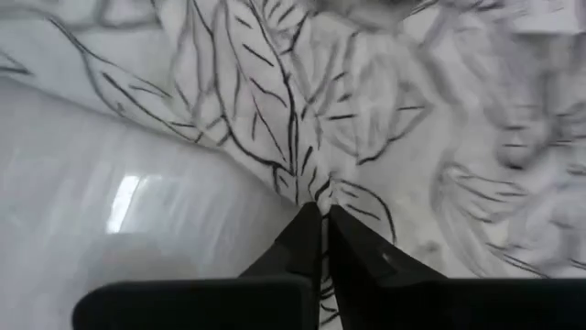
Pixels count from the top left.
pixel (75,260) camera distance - 0.10 meters
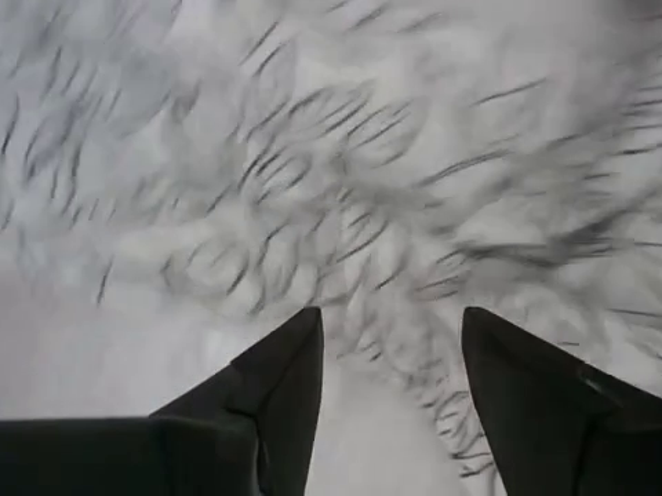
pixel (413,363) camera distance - 0.24 meters
